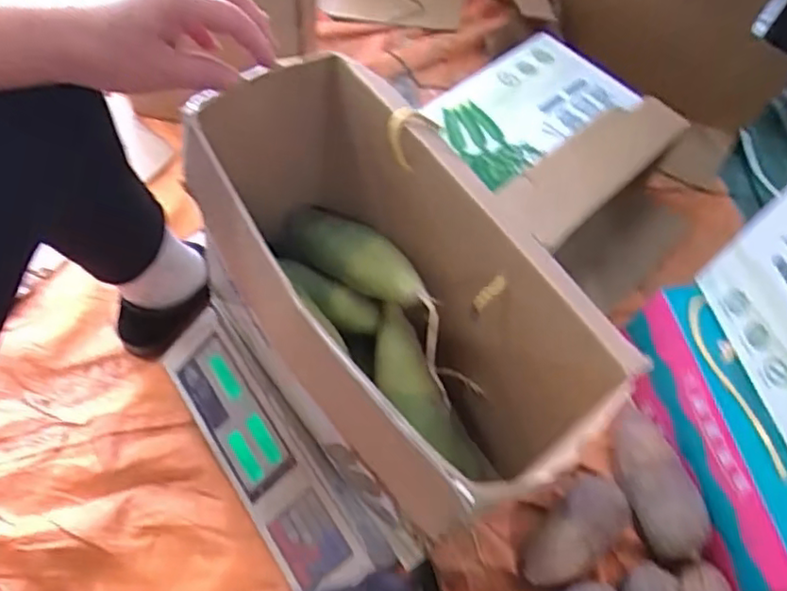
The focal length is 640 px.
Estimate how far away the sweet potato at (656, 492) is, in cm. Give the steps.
Edges: (621, 411), (695, 559)
Real size ≈ 18.5 cm
Size in pixels = sqrt((695 - 621)^2 + (559 - 411)^2) = 165 px
Distance from the camera = focal length * real size / size in pixels = 640 * 18.5 / 165 = 71.8 cm
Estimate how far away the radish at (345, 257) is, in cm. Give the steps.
Edges: (288, 220), (423, 290)
Real size ≈ 14.1 cm
Size in pixels = sqrt((423 - 288)^2 + (290 - 220)^2) = 152 px
Distance from the camera = focal length * real size / size in pixels = 640 * 14.1 / 152 = 59.4 cm
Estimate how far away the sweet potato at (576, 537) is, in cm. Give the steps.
Edges: (616, 483), (532, 585)
Real size ≈ 14.2 cm
Size in pixels = sqrt((616 - 532)^2 + (585 - 483)^2) = 132 px
Distance from the camera = focal length * real size / size in pixels = 640 * 14.2 / 132 = 68.8 cm
